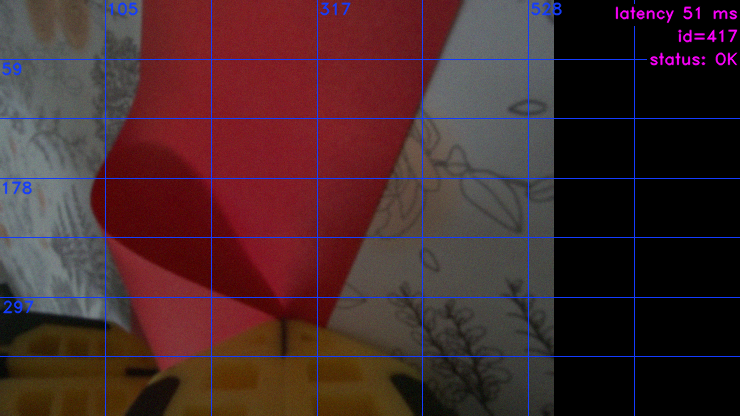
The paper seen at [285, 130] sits 7.9 cm from the camera.
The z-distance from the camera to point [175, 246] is 11.0 cm.
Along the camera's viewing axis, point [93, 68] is 14.0 cm out.
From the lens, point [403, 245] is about 6.7 cm away.
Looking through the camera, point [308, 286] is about 8.5 cm away.
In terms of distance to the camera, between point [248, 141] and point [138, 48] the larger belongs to point [138, 48].
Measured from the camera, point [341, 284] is 7.9 cm away.
